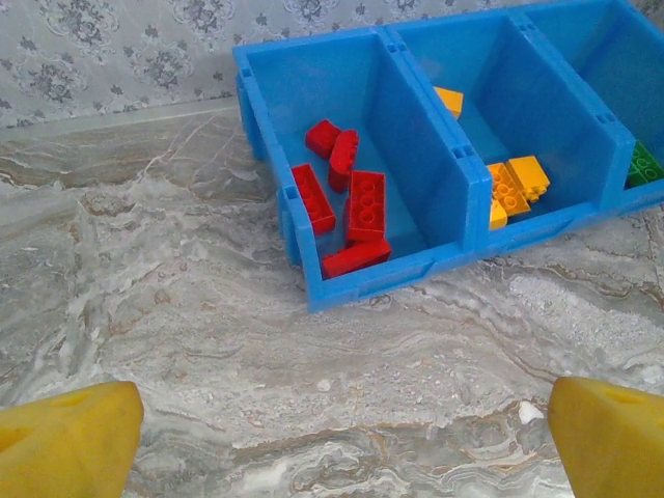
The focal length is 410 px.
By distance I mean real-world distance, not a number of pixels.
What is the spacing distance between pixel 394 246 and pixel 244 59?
0.225m

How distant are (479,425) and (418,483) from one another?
0.234 ft

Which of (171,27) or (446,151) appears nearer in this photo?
(446,151)

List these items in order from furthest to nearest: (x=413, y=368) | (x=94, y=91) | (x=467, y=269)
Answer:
(x=94, y=91) → (x=467, y=269) → (x=413, y=368)

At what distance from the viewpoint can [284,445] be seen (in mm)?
323

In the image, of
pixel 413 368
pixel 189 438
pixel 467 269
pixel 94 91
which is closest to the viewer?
pixel 189 438

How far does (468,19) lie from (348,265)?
29.3 cm

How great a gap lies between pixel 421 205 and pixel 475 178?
0.087 metres

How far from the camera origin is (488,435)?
340mm

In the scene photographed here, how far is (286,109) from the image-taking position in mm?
433

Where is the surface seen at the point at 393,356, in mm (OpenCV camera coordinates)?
(51, 96, 364)

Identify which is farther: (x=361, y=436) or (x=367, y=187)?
(x=367, y=187)

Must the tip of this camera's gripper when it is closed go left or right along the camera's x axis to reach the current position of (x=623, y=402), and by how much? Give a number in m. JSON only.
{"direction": "right", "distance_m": 0.053}

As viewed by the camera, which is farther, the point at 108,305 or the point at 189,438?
the point at 108,305

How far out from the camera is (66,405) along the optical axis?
0.078m

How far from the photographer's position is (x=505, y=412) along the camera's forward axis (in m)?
0.350

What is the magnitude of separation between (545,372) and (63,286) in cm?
44.6

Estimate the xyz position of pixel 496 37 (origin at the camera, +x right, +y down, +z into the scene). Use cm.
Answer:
(17.9, -23.8, 45.3)

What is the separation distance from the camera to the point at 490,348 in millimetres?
375

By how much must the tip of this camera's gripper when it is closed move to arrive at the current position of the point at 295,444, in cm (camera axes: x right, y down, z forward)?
(-3.5, 12.1, 23.1)

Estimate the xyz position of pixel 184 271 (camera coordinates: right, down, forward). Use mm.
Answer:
(-145, 21, 385)

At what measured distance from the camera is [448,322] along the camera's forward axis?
384mm

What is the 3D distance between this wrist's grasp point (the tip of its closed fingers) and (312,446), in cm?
26.3

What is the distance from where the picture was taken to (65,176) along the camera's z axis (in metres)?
0.423

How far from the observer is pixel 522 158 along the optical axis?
44.1 cm

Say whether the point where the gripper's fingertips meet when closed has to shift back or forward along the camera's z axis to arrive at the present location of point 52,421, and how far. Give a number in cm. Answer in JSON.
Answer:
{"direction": "back", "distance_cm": 2.2}

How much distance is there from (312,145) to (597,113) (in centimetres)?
27.9
